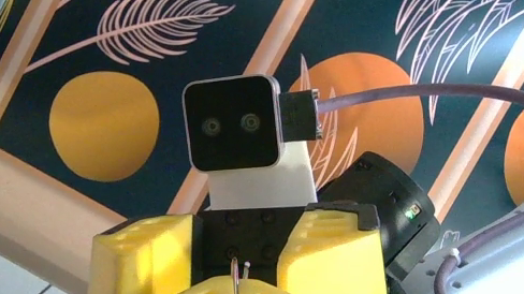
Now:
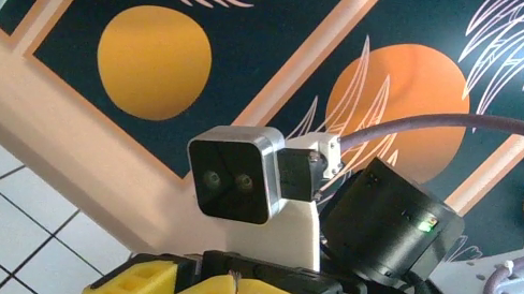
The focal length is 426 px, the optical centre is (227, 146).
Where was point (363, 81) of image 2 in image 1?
hidden
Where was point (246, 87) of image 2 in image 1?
hidden
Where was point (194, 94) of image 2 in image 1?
[149, 147]
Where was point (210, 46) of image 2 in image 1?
[155, 97]
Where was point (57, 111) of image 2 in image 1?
[20, 191]
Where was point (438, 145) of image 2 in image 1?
[401, 145]
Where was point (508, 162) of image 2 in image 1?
[477, 146]
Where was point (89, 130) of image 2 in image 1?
[54, 204]
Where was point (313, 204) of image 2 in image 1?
moved
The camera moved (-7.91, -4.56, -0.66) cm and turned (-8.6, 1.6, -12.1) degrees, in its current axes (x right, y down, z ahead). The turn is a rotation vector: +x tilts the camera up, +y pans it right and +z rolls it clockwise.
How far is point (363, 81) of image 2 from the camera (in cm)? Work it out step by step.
Same point in image 1: hidden, so can't triangulate
Depth ≈ 66.4 cm
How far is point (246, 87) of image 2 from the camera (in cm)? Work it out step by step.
Same point in image 1: hidden, so can't triangulate
Depth ≈ 66.9 cm
